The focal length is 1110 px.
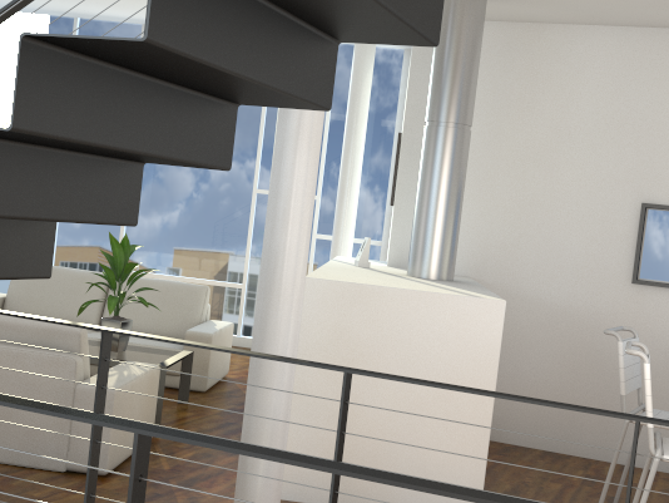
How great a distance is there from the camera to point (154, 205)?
865 centimetres

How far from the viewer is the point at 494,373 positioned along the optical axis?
4.12 metres

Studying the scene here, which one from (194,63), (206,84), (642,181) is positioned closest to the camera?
(194,63)

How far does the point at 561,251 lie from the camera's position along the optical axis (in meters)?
5.81

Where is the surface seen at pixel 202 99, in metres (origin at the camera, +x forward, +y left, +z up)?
(2.56, 0.31, 0.35)

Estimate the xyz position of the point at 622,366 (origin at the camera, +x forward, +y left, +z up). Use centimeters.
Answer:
(429, -109, -44)

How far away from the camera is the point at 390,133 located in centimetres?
855

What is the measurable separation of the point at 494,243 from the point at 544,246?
260 mm

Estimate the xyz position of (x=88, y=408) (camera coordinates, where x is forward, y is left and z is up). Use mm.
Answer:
(4137, 928, -590)

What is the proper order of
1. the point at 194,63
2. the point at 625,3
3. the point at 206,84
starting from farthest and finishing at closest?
the point at 625,3, the point at 206,84, the point at 194,63

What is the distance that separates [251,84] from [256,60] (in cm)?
7

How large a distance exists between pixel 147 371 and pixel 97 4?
4077 millimetres

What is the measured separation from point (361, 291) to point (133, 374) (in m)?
1.05

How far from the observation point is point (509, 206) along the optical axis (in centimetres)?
589

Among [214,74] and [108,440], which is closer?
[214,74]

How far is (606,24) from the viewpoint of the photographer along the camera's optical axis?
225 inches

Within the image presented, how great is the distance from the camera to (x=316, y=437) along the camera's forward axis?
4.16m

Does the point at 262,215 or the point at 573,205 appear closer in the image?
the point at 573,205

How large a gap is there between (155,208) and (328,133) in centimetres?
147

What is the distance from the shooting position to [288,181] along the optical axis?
3.43 meters

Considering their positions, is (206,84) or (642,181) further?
(642,181)

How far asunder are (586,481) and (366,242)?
1548 mm

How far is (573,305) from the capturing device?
5784 mm
